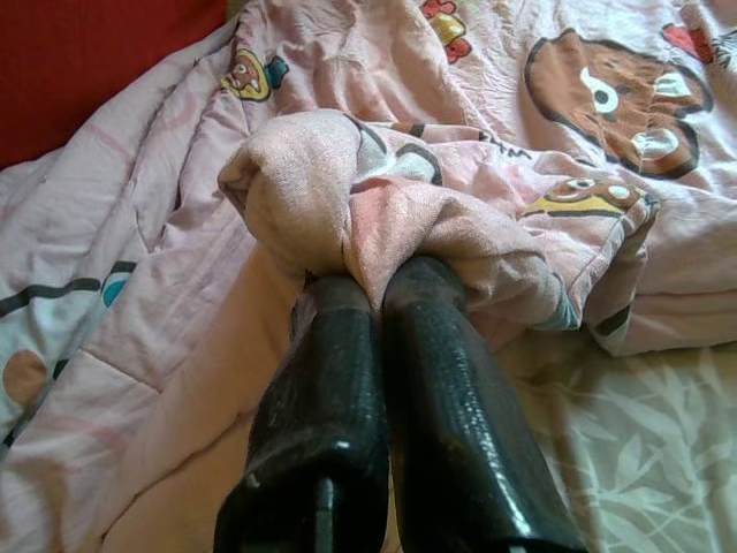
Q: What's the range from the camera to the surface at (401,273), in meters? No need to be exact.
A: About 0.08 meters
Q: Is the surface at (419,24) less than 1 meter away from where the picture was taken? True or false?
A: True
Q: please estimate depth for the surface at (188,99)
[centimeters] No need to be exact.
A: About 48 centimeters
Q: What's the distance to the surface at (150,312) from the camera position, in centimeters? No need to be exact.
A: About 34 centimeters
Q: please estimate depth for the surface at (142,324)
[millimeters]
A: About 337 millimeters
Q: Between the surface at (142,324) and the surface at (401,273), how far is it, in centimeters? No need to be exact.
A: About 31 centimeters
